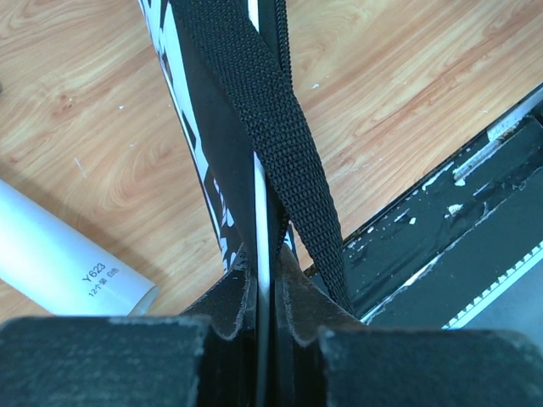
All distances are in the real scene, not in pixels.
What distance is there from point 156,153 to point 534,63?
39.7cm

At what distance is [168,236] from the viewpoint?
1.150 feet

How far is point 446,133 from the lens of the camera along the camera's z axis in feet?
1.207

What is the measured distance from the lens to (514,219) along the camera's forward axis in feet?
1.177

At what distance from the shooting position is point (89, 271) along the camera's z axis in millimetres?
289

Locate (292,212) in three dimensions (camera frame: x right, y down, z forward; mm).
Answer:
(6, 3, 104)

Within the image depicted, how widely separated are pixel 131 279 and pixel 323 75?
26.4cm

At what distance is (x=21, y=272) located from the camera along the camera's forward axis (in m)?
0.284

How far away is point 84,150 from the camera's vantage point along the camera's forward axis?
1.167ft

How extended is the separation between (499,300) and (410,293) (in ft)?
0.294

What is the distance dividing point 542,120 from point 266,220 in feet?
1.279

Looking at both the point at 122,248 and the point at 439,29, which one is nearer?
the point at 122,248

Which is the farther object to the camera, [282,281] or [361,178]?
[361,178]

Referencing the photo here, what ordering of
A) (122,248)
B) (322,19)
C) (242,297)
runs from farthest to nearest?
(322,19)
(122,248)
(242,297)

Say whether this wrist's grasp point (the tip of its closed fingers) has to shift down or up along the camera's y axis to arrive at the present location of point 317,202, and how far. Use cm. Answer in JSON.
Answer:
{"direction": "up", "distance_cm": 1.9}

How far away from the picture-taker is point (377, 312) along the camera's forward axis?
0.347m

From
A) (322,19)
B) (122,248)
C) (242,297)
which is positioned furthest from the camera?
(322,19)

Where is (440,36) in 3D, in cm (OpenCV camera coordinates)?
(17.5, -17.3, 37.7)

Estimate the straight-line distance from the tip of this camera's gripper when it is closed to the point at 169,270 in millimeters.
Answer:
225

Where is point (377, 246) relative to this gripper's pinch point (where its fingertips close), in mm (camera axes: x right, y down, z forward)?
(105, 23, 206)

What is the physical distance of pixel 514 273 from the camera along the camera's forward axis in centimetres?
35.5

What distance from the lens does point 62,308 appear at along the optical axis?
0.284 m

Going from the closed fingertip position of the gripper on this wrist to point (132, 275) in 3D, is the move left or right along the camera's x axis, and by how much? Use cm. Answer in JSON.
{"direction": "left", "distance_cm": 11.5}

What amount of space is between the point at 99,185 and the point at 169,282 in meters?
0.116

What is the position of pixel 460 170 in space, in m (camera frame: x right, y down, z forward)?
(0.188, -0.032, 0.365)

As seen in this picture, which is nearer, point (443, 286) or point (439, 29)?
point (443, 286)

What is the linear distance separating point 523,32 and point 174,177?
1.276 ft
